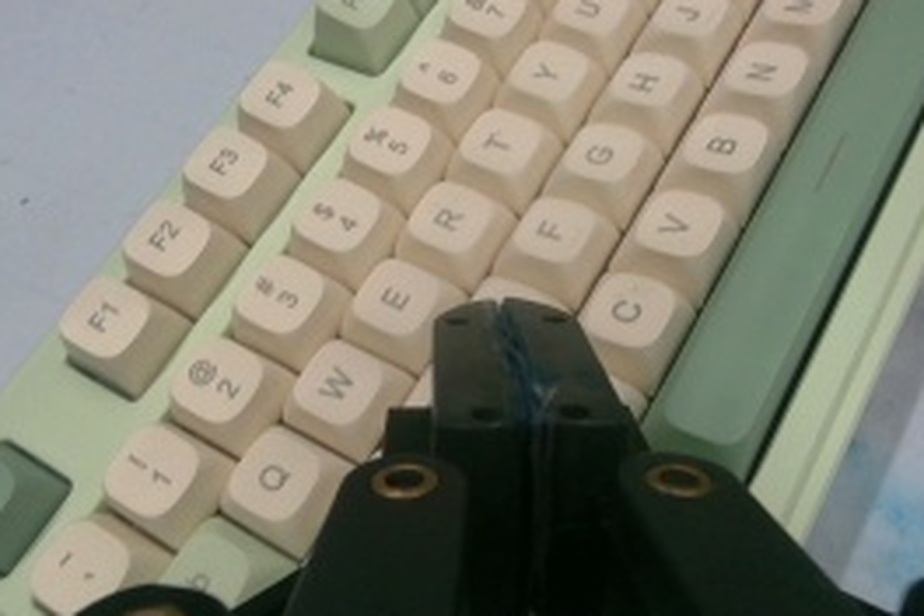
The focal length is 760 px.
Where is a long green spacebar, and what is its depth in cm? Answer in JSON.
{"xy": [733, 372], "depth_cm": 11.9}
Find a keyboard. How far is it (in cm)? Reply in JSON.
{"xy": [673, 162], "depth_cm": 13.8}
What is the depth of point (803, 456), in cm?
11.8
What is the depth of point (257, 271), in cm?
13.8
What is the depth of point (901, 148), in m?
0.139
